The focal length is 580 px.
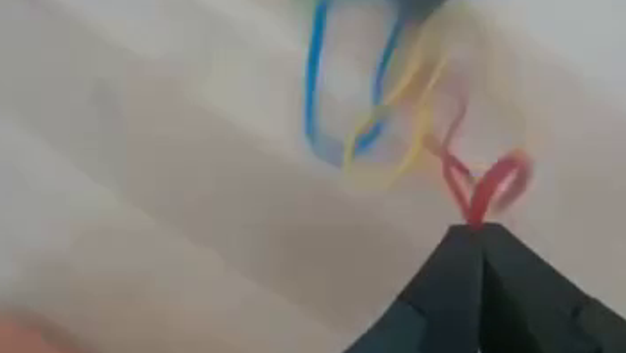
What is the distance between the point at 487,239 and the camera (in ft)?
0.32

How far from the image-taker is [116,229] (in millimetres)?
254

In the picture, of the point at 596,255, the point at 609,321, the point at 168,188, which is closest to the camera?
the point at 609,321

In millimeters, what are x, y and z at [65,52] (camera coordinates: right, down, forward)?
(-100, -51, 256)

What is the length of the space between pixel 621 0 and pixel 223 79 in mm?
168

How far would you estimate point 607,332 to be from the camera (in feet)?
0.21

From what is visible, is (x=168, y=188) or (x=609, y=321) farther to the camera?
(x=168, y=188)

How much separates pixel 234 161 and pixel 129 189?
4.5cm

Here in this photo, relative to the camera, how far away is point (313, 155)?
0.794ft

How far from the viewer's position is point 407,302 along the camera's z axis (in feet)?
0.25

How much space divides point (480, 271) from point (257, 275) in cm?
17.1

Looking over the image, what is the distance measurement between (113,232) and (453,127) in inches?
5.76

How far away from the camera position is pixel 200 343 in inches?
9.81

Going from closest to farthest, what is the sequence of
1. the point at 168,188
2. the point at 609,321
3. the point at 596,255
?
the point at 609,321
the point at 596,255
the point at 168,188

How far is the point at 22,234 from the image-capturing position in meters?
0.26

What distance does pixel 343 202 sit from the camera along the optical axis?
0.789 ft

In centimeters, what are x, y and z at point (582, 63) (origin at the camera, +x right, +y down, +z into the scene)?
(11.1, -4.7, 22.5)

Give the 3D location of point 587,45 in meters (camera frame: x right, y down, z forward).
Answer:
(0.114, -0.055, 0.225)

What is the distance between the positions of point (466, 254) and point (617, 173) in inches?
6.63

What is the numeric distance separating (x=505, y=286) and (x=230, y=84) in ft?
0.61

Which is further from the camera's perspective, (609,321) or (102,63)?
(102,63)

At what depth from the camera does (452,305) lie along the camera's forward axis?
73 mm

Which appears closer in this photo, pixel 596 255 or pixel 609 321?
pixel 609 321
